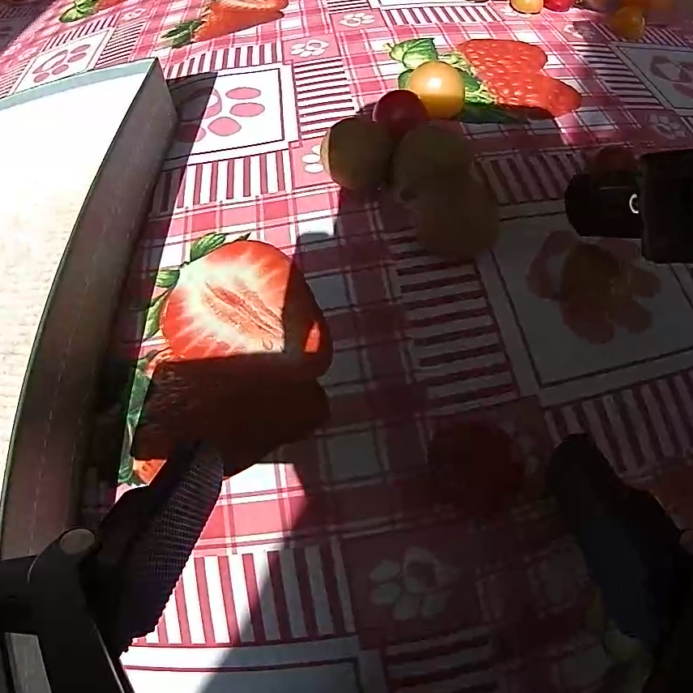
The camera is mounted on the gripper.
the round brown fruit @ 357,147 measured width ... 2.3 cm
estimated depth of the red tomato @ 397,110 ... 17.4 cm
the round brown fruit @ 357,147 depth from viewpoint ... 15.9 cm
